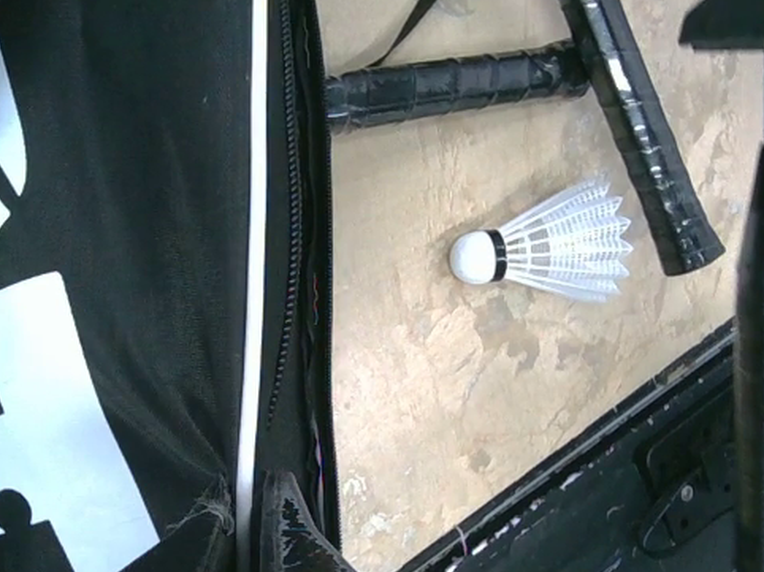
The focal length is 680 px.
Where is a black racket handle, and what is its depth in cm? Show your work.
Position in the image: (424, 89)
Opposite edges: (452, 59), (459, 110)
Size in the image = sqrt((459 - 452)**2 + (110 - 59)**2) = 51 px
True size ~ 2.2 cm
Distance = focal length * true size / size in the image = 680 * 2.2 / 51 = 29.3 cm
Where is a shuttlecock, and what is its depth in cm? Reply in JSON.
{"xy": [560, 247], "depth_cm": 32.9}
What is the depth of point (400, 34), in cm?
33.5
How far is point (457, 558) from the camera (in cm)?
36.3
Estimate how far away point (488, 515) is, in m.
0.370
